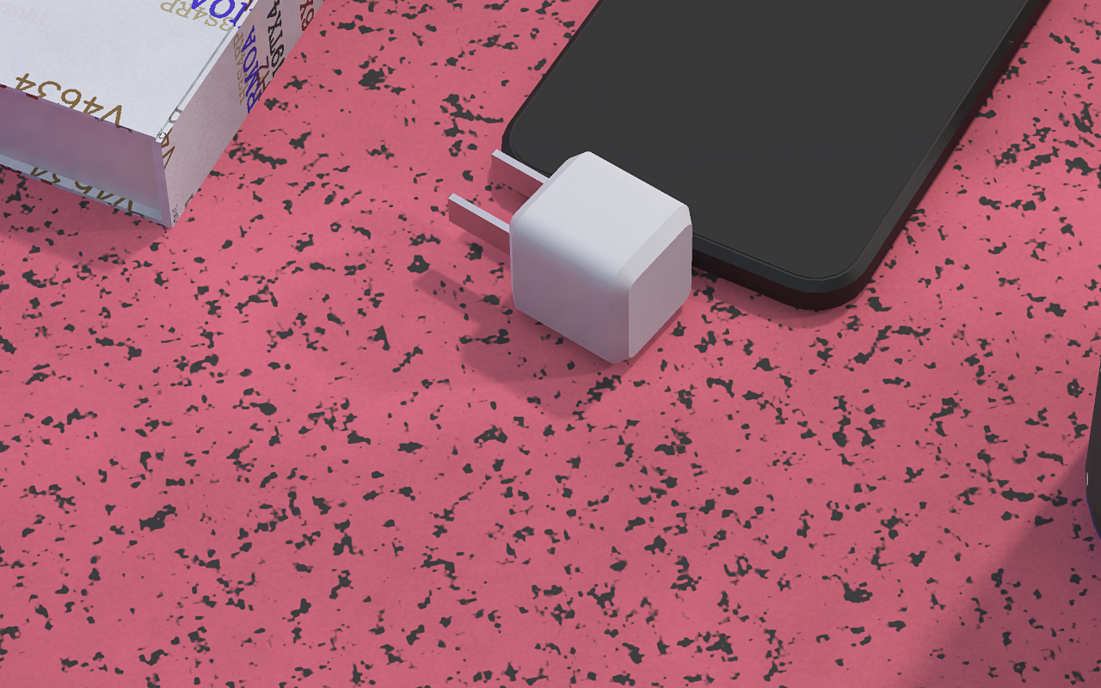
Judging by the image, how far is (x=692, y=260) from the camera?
2.440 ft

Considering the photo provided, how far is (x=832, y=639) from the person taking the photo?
697 millimetres

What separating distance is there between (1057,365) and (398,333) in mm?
116

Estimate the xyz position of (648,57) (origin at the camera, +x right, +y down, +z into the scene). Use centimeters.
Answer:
(1.8, -5.3, 76.7)

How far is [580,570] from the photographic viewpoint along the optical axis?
0.706 meters

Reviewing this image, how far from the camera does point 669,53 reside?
2.519ft

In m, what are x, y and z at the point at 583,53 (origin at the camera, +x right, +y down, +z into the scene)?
(0.006, -0.054, 0.768)

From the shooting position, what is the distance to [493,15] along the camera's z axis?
2.577 feet

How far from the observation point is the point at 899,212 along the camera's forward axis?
29.33 inches

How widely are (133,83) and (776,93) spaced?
117 millimetres

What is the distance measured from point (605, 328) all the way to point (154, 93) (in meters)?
0.092

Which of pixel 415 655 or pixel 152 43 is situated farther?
pixel 152 43

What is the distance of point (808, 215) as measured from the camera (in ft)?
2.438

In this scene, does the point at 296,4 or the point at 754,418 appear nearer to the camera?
the point at 754,418

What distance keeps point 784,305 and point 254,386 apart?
9.5cm

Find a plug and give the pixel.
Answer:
(589, 251)

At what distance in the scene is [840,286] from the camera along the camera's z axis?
73.5 centimetres
